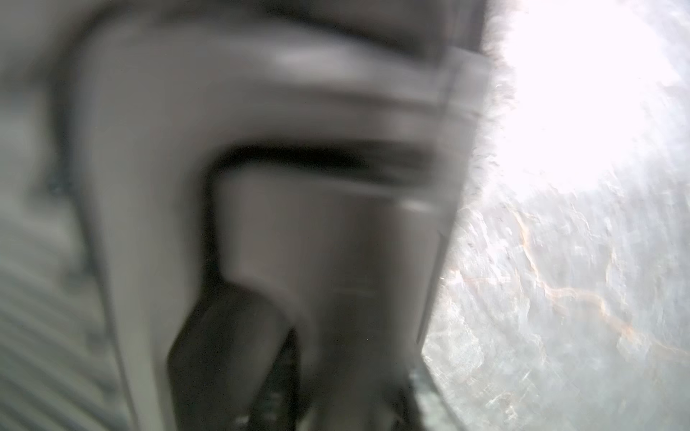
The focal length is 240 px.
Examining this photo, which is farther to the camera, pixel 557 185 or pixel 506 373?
pixel 506 373

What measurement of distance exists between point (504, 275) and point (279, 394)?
235 millimetres

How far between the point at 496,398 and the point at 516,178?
235 millimetres

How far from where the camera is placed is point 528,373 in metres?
0.249

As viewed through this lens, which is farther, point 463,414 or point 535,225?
point 463,414

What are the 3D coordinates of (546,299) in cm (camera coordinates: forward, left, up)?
(22.1, -18.6, -7.8)

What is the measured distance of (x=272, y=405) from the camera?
0.061 meters

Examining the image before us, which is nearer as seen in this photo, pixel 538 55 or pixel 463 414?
pixel 538 55

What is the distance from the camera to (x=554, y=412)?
253 mm

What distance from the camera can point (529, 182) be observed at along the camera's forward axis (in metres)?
0.198

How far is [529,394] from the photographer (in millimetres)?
255

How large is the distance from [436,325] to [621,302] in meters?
0.154

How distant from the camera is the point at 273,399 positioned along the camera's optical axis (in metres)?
0.062

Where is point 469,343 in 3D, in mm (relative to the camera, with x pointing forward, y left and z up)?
(260, -136, -136)

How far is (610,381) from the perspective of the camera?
22.5cm

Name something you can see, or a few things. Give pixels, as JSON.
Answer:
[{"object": "suitcase handle", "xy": [149, 149]}]

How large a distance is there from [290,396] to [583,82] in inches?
9.79

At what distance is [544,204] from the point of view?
0.199 m
